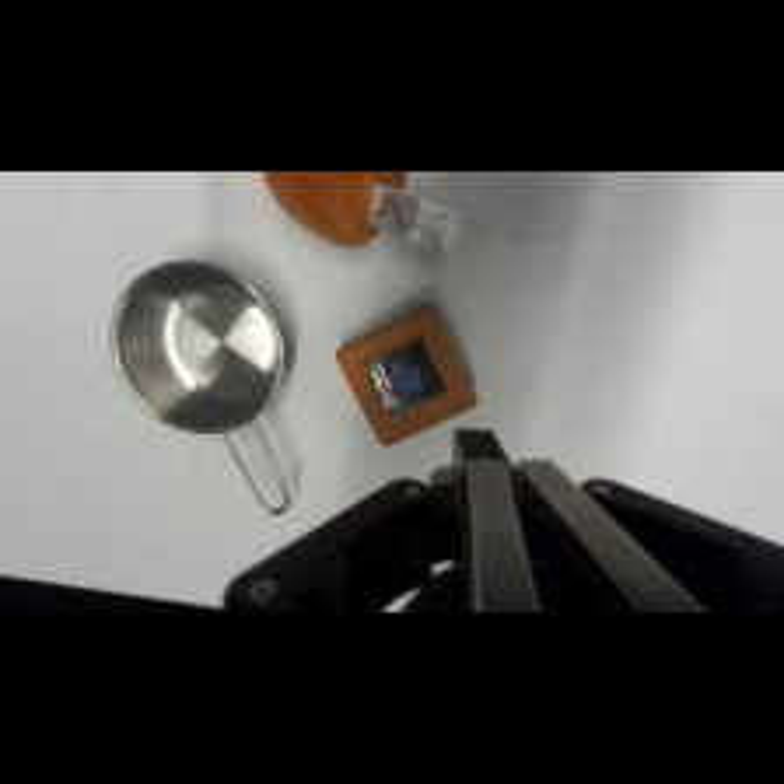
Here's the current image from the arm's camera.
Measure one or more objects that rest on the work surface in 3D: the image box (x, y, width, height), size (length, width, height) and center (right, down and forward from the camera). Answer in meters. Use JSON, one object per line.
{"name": "stainless steel measuring cup", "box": [112, 262, 178, 252], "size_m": [0.199, 0.129, 0.046], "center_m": [-0.131, -0.014, 0.364]}

